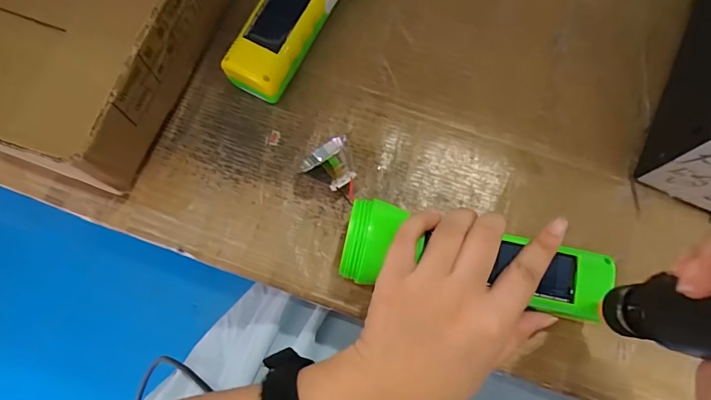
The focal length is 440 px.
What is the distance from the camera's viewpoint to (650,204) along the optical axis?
12.12 inches

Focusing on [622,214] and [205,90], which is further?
[205,90]

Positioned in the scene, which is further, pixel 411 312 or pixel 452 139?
pixel 452 139

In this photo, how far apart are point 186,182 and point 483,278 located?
215 mm

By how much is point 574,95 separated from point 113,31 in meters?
0.388

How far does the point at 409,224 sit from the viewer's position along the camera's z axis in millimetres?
252

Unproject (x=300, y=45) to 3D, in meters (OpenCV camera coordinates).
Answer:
(-0.039, -0.110, 0.316)

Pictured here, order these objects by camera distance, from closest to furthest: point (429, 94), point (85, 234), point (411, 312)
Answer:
1. point (411, 312)
2. point (429, 94)
3. point (85, 234)

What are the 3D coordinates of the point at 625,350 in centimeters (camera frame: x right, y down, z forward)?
(17.2, 9.6, 28.3)

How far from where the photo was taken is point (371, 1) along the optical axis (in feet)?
1.158

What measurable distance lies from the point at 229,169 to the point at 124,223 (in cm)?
8.2

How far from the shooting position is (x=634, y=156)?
1.038 ft

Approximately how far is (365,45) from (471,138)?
10.9 cm

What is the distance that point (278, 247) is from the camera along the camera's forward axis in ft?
1.008

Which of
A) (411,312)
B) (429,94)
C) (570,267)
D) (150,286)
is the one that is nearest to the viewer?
(411,312)

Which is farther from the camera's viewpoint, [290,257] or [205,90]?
[205,90]

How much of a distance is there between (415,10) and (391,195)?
0.514 feet

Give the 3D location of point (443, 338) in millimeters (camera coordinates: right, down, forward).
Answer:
(45, 70, 225)

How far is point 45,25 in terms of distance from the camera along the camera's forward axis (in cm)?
34.3

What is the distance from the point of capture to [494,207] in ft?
1.011

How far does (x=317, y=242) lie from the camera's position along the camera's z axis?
30.7 cm

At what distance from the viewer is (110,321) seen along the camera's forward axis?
5.001 feet

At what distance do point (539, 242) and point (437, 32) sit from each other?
0.615 feet
